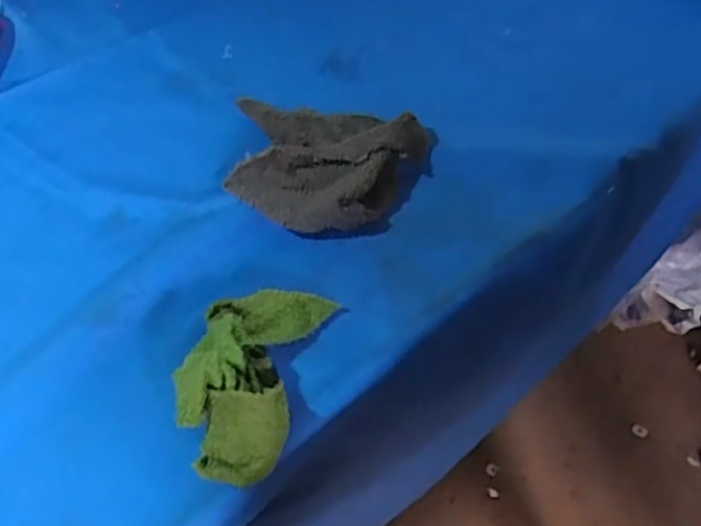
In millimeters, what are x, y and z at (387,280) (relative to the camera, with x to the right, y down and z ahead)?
(22, 10, 411)

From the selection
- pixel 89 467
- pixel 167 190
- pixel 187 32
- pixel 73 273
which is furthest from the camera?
pixel 187 32

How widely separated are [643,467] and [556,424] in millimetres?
128

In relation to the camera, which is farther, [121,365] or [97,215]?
[97,215]

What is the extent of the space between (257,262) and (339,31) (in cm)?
24.2

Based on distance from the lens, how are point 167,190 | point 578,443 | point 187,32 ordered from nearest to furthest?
point 167,190 < point 187,32 < point 578,443

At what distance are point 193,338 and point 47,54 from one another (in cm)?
32.0

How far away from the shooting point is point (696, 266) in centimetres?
103.3

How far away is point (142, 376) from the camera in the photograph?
374 mm

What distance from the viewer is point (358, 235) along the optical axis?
430 mm

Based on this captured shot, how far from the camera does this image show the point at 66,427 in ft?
1.172

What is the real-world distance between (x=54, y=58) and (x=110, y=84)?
0.063 m

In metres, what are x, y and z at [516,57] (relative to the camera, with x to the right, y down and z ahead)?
(0.132, -0.164, 0.527)

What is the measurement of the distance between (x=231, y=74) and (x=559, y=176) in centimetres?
26.7

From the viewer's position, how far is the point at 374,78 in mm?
522

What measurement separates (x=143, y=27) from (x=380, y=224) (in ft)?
0.978

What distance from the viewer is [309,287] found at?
41.1 cm

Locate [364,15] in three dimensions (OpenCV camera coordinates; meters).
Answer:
(0.012, -0.214, 0.563)

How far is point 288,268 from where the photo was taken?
1.364 ft

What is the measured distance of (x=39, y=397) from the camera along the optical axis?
14.39 inches

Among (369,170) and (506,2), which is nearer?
(369,170)

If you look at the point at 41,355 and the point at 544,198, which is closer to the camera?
the point at 41,355

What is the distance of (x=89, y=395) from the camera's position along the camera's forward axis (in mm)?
367
